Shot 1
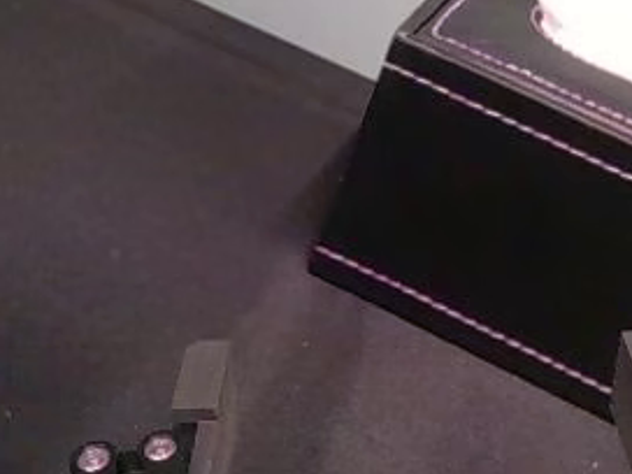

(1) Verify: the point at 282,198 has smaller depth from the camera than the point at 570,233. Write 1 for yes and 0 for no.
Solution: 0
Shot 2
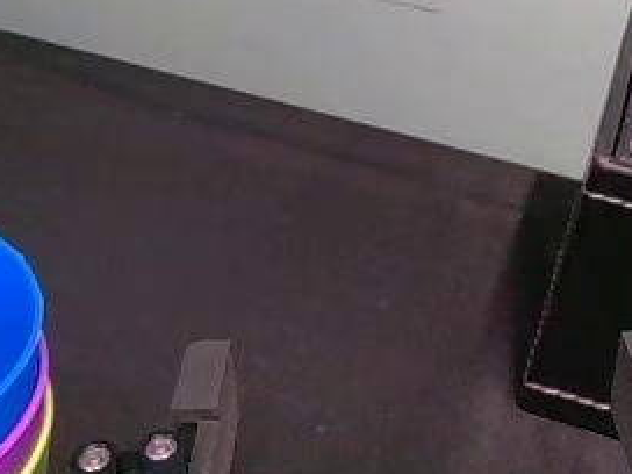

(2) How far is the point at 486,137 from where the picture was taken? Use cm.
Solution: 69.3 centimeters.
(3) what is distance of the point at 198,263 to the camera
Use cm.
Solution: 33.7 centimeters.
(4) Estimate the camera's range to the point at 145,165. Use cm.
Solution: 38.3 centimeters.
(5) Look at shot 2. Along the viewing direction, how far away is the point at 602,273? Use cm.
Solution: 25.3 centimeters.
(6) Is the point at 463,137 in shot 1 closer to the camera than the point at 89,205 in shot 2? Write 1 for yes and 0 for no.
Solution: 1
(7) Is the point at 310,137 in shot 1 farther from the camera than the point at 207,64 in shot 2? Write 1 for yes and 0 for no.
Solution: 0
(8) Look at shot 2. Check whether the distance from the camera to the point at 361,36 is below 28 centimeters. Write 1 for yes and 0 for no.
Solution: 0
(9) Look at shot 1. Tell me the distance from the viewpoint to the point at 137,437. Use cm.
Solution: 24.8 centimeters.
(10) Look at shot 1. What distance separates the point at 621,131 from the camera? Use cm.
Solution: 24.9 centimeters.
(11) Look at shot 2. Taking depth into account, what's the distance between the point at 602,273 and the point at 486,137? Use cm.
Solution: 45.1 centimeters.
